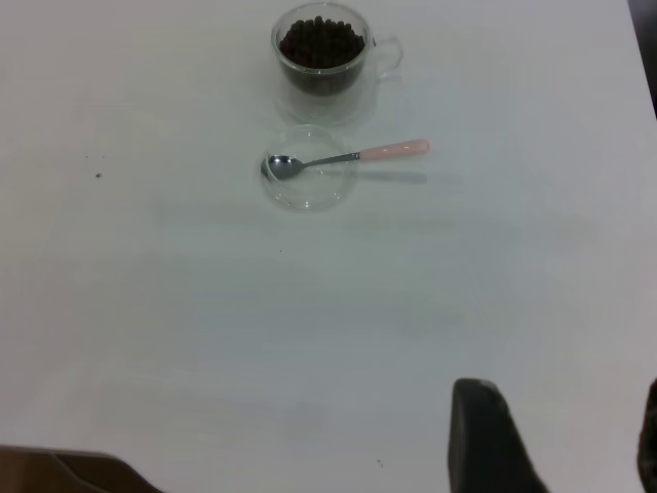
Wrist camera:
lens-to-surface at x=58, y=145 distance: 58.4 cm
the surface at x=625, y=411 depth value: 45.9 cm
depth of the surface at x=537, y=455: 44.5 cm
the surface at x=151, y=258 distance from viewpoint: 52.6 cm
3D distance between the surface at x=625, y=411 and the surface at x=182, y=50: 51.8 cm
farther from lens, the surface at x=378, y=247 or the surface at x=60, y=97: The surface at x=60, y=97
